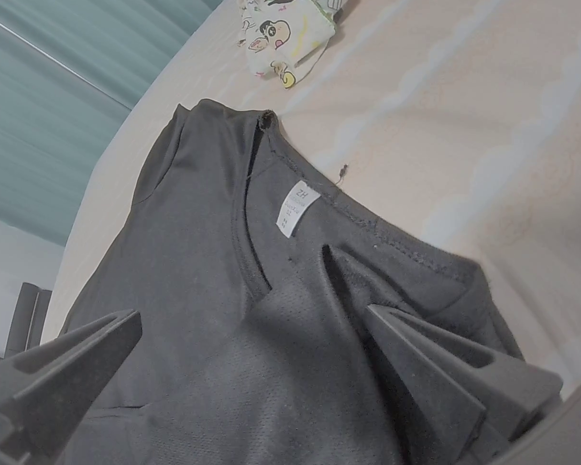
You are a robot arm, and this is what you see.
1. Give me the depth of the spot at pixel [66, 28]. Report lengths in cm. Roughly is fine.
It's 72 cm away.
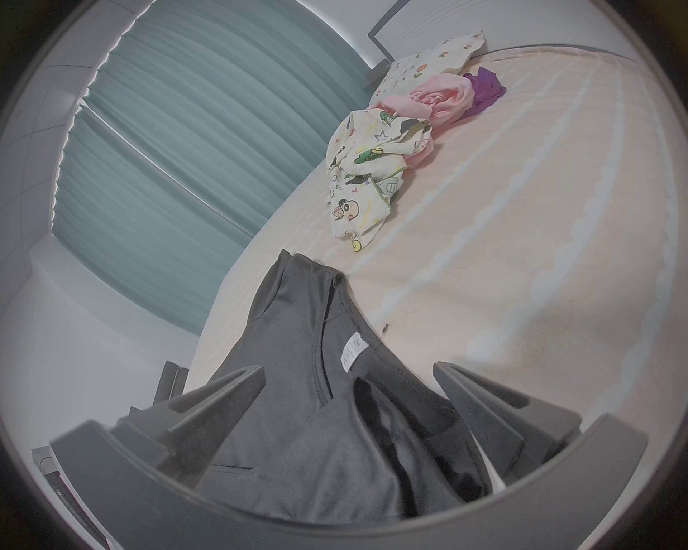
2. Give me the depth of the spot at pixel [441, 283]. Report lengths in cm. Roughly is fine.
It's 14 cm away.
